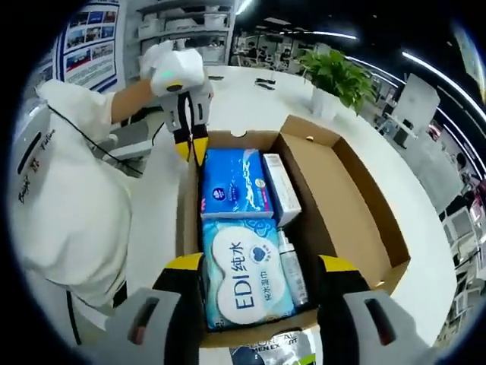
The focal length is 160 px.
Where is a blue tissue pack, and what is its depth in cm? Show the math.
Position in the image: (235, 190)
Opposite edges: (202, 184), (266, 184)
Apparent span = 266 - 202 = 64 px
Real span ~ 9.4 cm
Distance from the camera = focal length * real span / apparent span = 160 * 9.4 / 64 = 23.5 cm
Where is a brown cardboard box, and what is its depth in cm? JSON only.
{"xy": [346, 220], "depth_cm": 19.6}
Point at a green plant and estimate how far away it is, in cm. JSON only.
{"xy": [335, 75], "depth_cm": 46.0}
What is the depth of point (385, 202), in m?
0.214
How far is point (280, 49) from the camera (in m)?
3.865
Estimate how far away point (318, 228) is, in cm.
18.0
